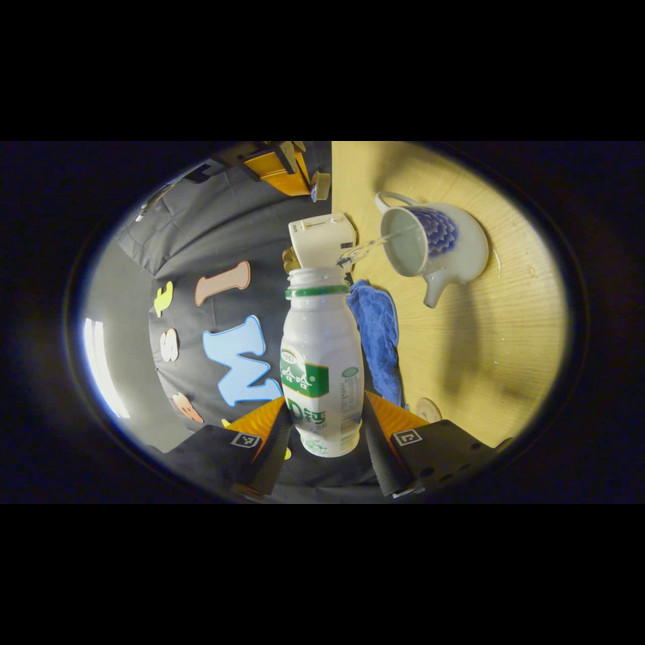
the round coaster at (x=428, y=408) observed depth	0.216 meters.
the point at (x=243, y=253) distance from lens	0.568 meters.
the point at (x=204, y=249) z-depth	0.577 meters.
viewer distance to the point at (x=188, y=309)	0.576 meters.
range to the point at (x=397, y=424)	0.077 meters.
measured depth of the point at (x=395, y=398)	0.337 meters.
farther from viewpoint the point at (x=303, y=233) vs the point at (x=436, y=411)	The point at (x=303, y=233).
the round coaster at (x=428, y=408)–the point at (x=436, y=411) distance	0.029 meters.
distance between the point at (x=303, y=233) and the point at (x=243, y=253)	0.400 meters.
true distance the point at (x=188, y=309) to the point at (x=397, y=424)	0.874 meters.
